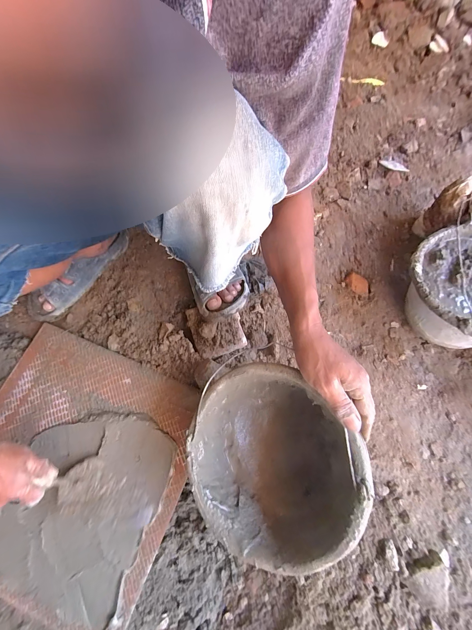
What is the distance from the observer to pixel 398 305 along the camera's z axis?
1.902 feet

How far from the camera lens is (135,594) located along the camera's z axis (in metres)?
0.396

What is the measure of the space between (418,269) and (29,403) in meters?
0.755

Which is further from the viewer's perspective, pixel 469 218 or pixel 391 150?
pixel 391 150

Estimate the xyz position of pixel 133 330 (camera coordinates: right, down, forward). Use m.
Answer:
(-0.208, 0.032, 0.519)

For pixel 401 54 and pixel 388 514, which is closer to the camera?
pixel 388 514

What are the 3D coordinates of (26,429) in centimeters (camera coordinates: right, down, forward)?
(-38.3, 21.0, 46.6)

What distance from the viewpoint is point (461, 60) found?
0.863m

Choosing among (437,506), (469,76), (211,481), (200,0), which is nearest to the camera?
(200,0)

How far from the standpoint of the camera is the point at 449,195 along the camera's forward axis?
515mm

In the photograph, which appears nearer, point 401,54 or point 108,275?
point 108,275

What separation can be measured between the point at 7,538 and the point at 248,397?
454 millimetres

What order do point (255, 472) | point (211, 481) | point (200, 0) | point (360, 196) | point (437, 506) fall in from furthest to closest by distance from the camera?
1. point (360, 196)
2. point (437, 506)
3. point (255, 472)
4. point (211, 481)
5. point (200, 0)

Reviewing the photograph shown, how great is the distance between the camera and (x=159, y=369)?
498 mm

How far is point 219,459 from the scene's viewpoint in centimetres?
40.1

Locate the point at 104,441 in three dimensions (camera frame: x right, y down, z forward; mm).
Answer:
(-232, 224, 451)

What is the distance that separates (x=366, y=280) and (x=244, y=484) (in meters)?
0.485

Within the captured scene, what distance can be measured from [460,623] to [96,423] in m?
0.675

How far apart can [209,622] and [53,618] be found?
238mm

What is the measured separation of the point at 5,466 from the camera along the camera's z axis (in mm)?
333

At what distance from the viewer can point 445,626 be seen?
40.4cm

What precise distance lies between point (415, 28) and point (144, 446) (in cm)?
154.6

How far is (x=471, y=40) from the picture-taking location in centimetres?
89.8
